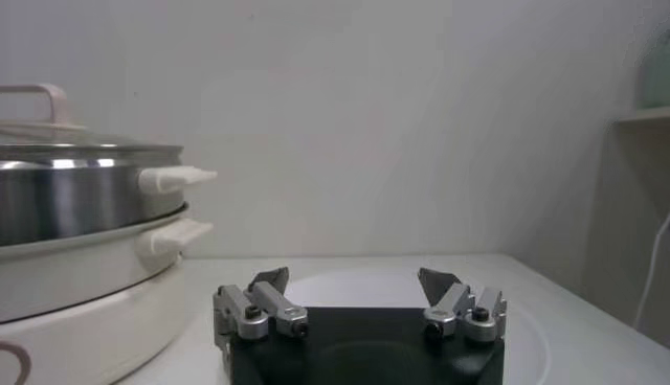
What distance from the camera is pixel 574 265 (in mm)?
734

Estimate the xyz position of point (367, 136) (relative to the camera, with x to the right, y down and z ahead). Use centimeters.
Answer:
(5.7, -11.2, 67.2)

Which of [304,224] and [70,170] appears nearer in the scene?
[70,170]

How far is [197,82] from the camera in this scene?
64.8cm

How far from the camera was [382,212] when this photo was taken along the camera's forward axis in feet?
2.28

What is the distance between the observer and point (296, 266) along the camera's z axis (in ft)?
2.11

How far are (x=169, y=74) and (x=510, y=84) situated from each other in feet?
2.16

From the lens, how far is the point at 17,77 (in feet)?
2.09

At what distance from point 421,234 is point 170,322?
491mm

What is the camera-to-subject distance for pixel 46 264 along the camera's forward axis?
10.27 inches

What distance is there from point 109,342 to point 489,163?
0.67 m

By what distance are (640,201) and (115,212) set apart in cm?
93.3

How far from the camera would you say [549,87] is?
675mm

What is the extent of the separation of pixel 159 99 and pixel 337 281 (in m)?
0.48

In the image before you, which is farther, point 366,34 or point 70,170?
point 366,34

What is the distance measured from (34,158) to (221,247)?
18.11 inches

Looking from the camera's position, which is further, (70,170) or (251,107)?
(251,107)

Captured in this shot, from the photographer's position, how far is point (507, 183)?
701mm

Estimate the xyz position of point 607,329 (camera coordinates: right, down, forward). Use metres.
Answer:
(0.324, 0.163, 0.410)

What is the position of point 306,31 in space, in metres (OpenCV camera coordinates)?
(-0.061, -0.305, 0.642)

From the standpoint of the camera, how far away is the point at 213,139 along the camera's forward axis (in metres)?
0.66
